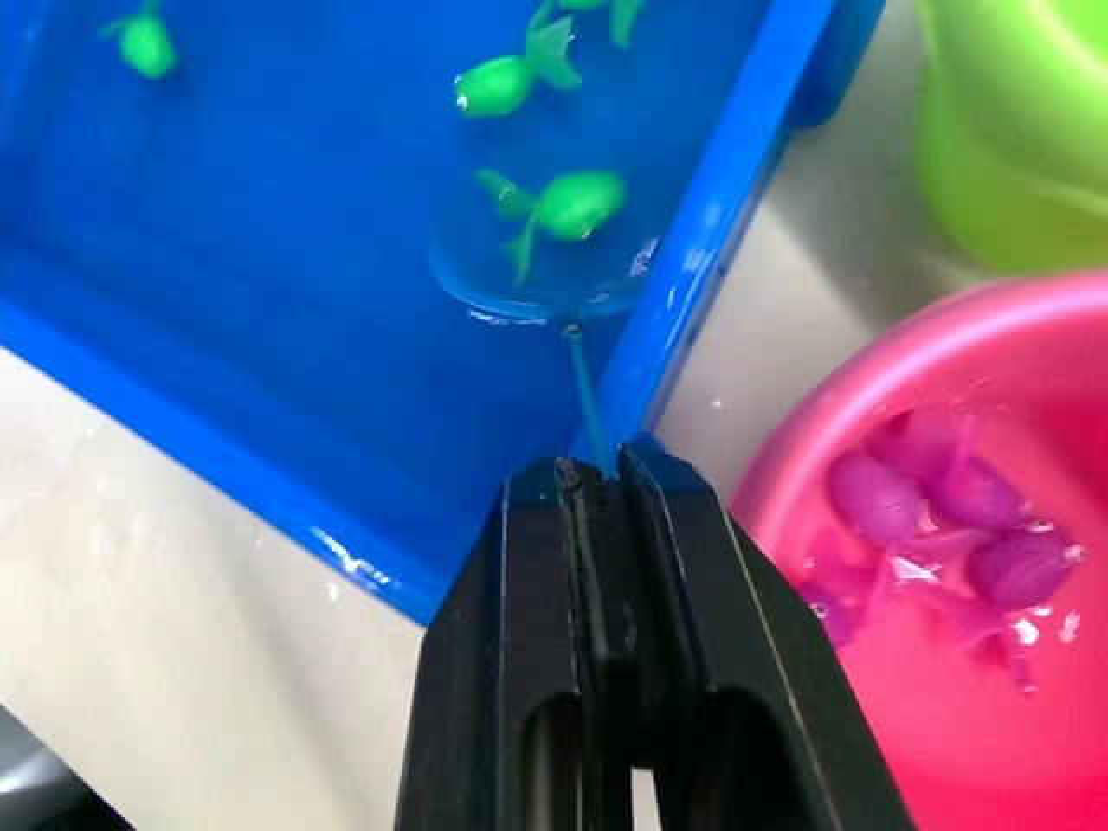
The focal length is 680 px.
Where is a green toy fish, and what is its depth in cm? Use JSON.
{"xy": [494, 87], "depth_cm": 18.6}
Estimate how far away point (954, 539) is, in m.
0.165
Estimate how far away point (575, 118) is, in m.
0.189
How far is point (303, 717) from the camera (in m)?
0.237
